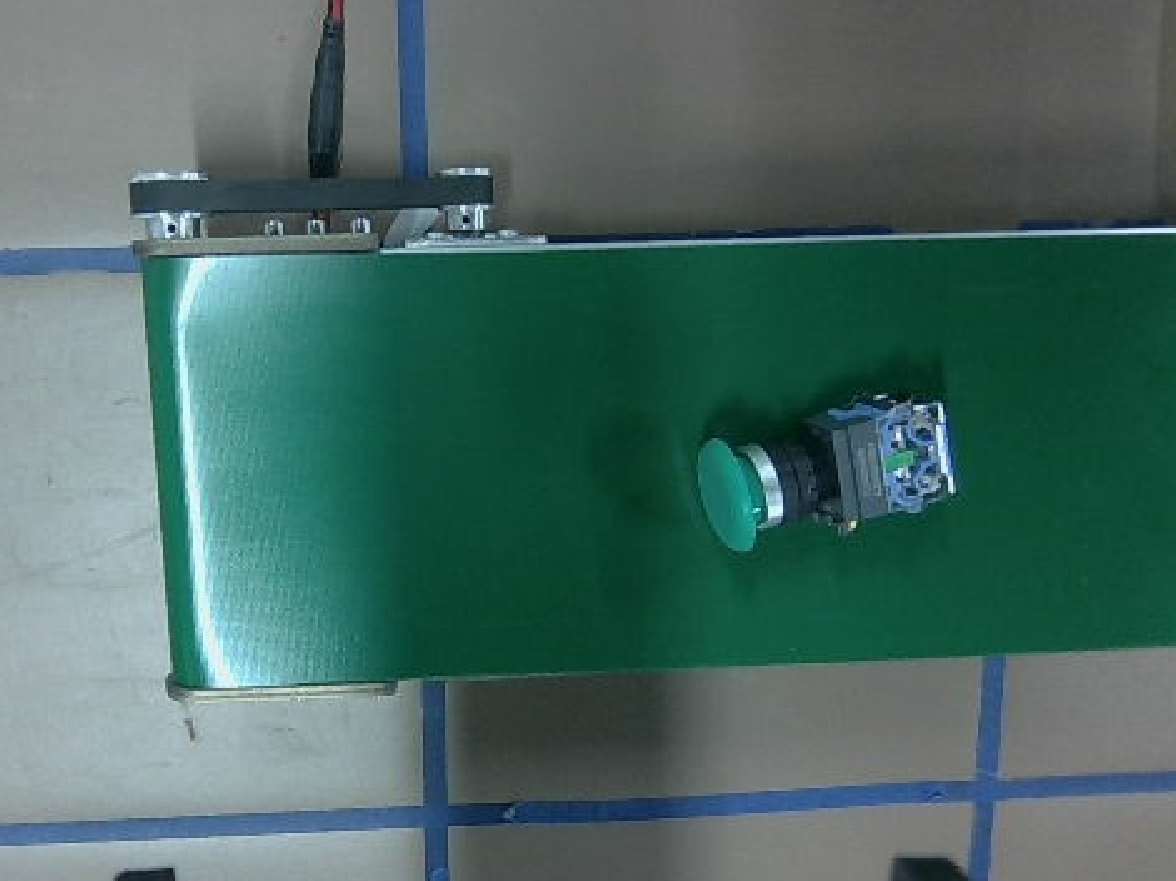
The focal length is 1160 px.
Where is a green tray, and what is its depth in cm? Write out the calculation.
Position in the image: (424, 454)
Edge pixels: (685, 245), (697, 665)
Span in pixels = √((697 − 685)² + (665 − 245)²) = 420 px
Actual span ≈ 14.7 cm
Depth = focal length × actual span / span in pixels = 1160 × 14.7 / 420 = 40.6 cm
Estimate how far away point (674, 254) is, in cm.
38.6
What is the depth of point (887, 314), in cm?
39.4
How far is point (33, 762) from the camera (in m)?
0.486
